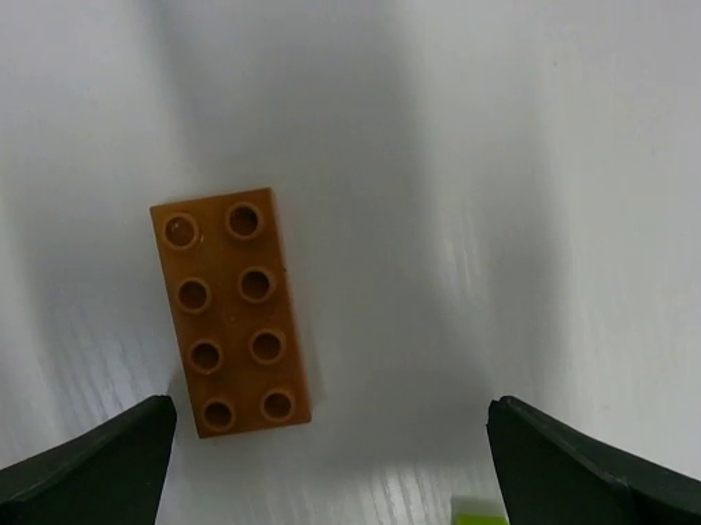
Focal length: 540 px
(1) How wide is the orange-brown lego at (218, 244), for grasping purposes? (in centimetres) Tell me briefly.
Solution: The real width of the orange-brown lego at (218, 244) is roughly 3.0 centimetres.
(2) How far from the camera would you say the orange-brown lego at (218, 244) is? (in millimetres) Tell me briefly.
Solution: From the lens, the orange-brown lego at (218, 244) is about 136 millimetres away.
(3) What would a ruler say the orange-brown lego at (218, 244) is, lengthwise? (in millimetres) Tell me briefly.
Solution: The estimated length of the orange-brown lego at (218, 244) is 62 millimetres.
